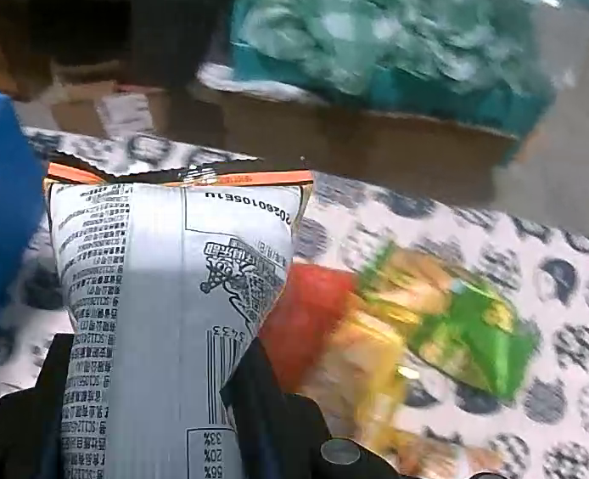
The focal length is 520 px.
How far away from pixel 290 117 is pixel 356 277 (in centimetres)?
25.9

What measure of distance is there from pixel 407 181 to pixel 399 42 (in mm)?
217

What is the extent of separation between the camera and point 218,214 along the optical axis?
130 mm

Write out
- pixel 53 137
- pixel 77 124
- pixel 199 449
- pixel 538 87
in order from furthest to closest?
pixel 77 124 → pixel 538 87 → pixel 53 137 → pixel 199 449

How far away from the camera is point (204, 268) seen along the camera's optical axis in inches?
4.69

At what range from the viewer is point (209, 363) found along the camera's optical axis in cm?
10.3

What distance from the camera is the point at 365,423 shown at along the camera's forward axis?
0.27 metres

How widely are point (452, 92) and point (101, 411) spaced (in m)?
0.48

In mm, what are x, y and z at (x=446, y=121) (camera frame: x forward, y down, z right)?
(532, -121, 166)

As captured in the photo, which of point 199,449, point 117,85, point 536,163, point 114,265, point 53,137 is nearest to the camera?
point 199,449

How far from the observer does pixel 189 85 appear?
0.54 m

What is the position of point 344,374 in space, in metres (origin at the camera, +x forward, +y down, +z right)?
(0.276, 0.072, 0.029)

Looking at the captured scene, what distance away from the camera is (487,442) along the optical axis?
328 millimetres

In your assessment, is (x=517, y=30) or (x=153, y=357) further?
(x=517, y=30)

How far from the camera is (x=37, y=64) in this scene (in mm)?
882

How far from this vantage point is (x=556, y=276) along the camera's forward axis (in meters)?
0.37

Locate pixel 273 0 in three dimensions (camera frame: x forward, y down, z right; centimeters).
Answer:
(52.9, -25.8, -1.2)

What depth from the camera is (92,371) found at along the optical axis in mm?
96

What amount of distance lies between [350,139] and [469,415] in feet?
1.10

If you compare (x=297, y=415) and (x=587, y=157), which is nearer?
(x=297, y=415)

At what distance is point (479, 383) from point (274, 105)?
1.158 feet

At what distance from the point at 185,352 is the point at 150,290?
17 millimetres

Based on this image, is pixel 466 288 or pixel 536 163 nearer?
pixel 466 288
